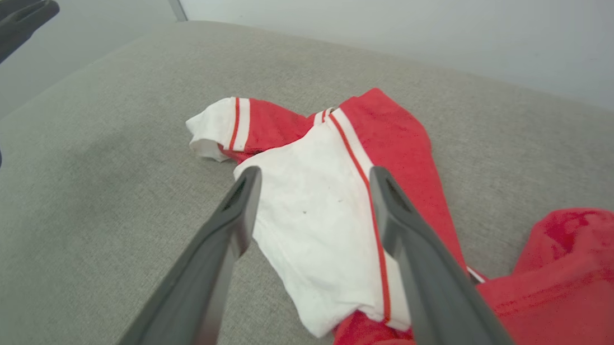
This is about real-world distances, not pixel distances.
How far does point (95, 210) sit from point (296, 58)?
31.1 centimetres

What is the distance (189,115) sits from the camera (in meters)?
0.325

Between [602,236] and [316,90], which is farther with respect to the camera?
[316,90]

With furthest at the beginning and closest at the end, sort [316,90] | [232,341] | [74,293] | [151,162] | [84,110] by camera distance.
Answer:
[84,110]
[316,90]
[151,162]
[74,293]
[232,341]

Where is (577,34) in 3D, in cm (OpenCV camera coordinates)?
(39.2, -19.8, 35.9)

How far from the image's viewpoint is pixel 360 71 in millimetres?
355

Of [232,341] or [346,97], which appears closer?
[232,341]

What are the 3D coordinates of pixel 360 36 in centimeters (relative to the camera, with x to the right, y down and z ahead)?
(11.3, -29.0, 56.4)

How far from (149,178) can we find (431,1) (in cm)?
50.4

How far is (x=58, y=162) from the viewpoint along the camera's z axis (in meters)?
0.319

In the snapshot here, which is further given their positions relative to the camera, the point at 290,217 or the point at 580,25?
the point at 580,25

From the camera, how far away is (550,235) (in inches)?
7.12

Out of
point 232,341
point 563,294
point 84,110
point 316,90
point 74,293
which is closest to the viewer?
point 563,294

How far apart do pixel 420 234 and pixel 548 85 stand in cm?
53.2

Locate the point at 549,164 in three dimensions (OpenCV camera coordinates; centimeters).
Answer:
(21.2, -0.7, 22.8)

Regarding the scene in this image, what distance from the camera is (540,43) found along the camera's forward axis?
39.3 cm

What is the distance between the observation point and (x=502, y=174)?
22.5 centimetres

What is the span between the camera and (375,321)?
0.506 ft

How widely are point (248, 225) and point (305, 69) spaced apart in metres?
0.321

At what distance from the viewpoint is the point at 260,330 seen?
0.601ft

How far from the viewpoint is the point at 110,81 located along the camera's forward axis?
1.380ft

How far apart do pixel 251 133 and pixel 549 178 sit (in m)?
0.256

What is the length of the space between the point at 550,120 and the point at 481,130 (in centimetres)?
8.1
